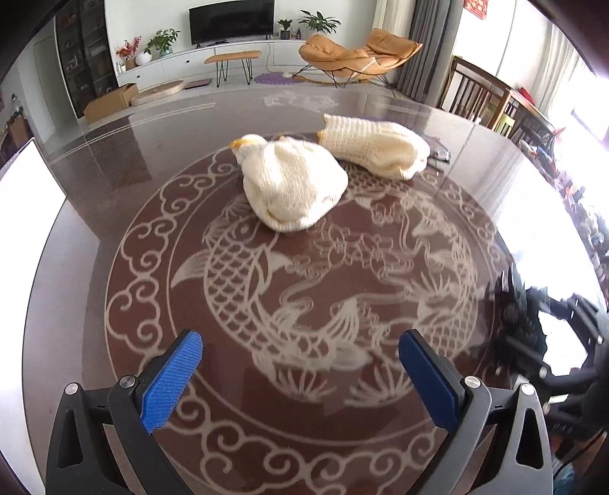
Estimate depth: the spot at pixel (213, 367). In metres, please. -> 0.114 metres
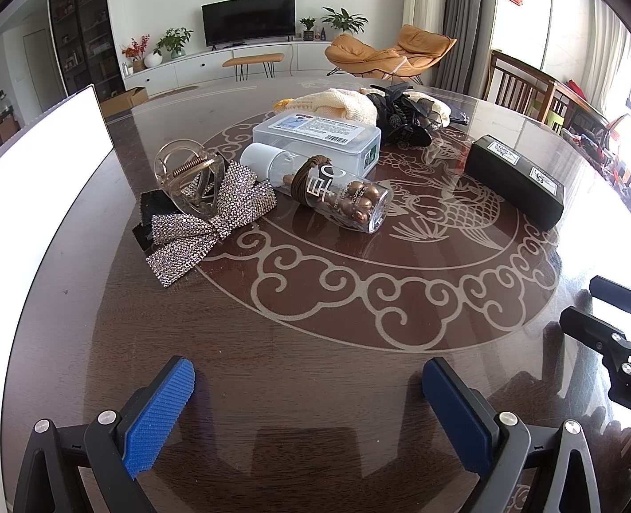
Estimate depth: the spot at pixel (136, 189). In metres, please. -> 0.202 metres
